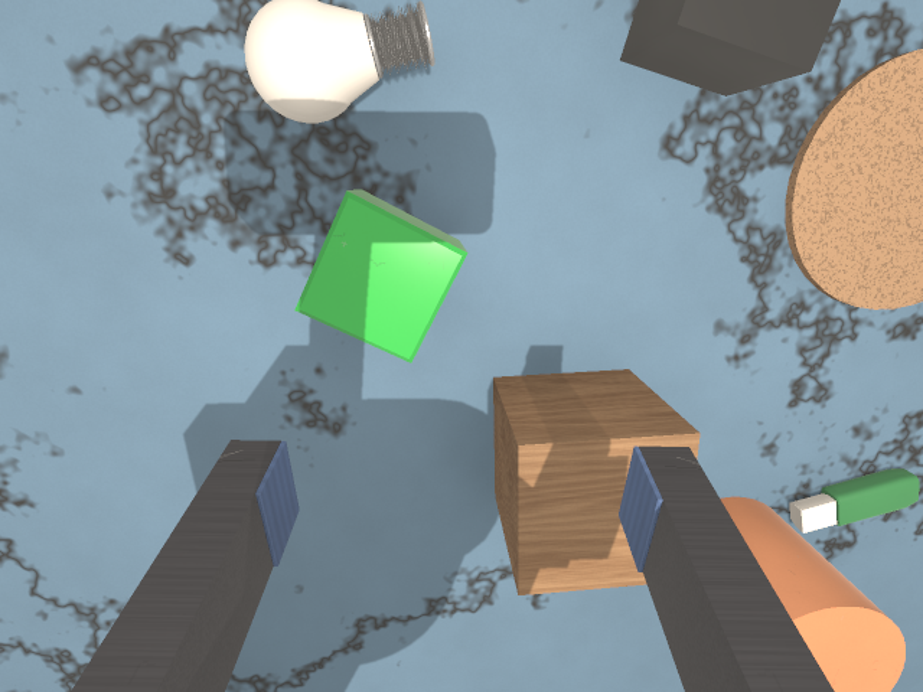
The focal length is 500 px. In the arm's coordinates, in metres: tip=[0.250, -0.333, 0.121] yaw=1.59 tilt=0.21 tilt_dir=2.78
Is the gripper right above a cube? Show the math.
Cube: pixel (381, 274)
Going straight down, the gripper lands at: (443, 350)
Gap right in the image ≈ -0.019 m
Gap up in the image ≈ 0.035 m
Image right, in the arm's axes = (cos(yaw), sin(yaw)) = (cos(1.59), sin(1.59)) = (-0.019, 1.000)
Image up, in the arm's axes = (-sin(yaw), cos(yaw)) = (-1.000, -0.019)
Move = gap right * image right + gap up * image up = -0.019 * (-0.019, 1.000) + 0.035 * (-1.000, -0.019) = (-0.035, -0.020) m
Target = tip + move = (0.250, -0.333) + (-0.035, -0.020) = (0.215, -0.353) m
Distance to move = sqrt((-0.035)^2 + (-0.020)^2) = 0.040 m
Lined up (within 0.02 m)? 0.040 >= 0.02, so no
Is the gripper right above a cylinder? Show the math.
Cylinder: pixel (822, 603)
Going straight down, the gripper lands at: (443, 350)
Gap right in the image ≈ 0.124 m
Gap up in the image ≈ -0.069 m
Image right, in the arm's axes = (cos(yaw), sin(yaw)) = (cos(1.59), sin(1.59)) = (-0.019, 1.000)
Image up, in the arm's axes = (-sin(yaw), cos(yaw)) = (-1.000, -0.019)
Move = gap right * image right + gap up * image up = 0.124 * (-0.019, 1.000) + (-0.069) * (-1.000, -0.019) = (0.067, 0.125) m
Target = tip + move = (0.250, -0.333) + (0.067, 0.125) = (0.317, -0.208) m
Distance to move = sqrt(0.067^2 + 0.125^2) = 0.142 m
Lined up (within 0.02 m)? 0.142 >= 0.02, so no
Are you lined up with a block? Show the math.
Block: pixel (573, 473)
Going straight down, the gripper lands at: (443, 350)
Gap right in the image ≈ 0.037 m
Gap up in the image ≈ -0.021 m
Image right, in the arm's axes = (cos(yaw), sin(yaw)) = (cos(1.59), sin(1.59)) = (-0.019, 1.000)
Image up, in the arm's axes = (-sin(yaw), cos(yaw)) = (-1.000, -0.019)
Move = gap right * image right + gap up * image up = 0.037 * (-0.019, 1.000) + (-0.021) * (-1.000, -0.019) = (0.020, 0.037) m
Target = tip + move = (0.250, -0.333) + (0.020, 0.037) = (0.270, -0.296) m
Distance to move = sqrt(0.020^2 + 0.037^2) = 0.042 m
Lined up (within 0.02 m)? 0.042 >= 0.02, so no
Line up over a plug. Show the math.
Plug: pixel (855, 499)
Going straight down, the gripper lands at: (443, 350)
Gap right in the image ≈ 0.176 m
Gap up in the image ≈ -0.065 m
Image right, in the arm's axes = (cos(yaw), sin(yaw)) = (cos(1.59), sin(1.59)) = (-0.019, 1.000)
Image up, in the arm's axes = (-sin(yaw), cos(yaw)) = (-1.000, -0.019)
Move = gap right * image right + gap up * image up = 0.176 * (-0.019, 1.000) + (-0.065) * (-1.000, -0.019) = (0.062, 0.177) m
Target = tip + move = (0.250, -0.333) + (0.062, 0.177) = (0.312, -0.156) m
Distance to move = sqrt(0.062^2 + 0.177^2) = 0.188 m
Lined up to begin with (within 0.02 m)? 0.188 >= 0.02, so no
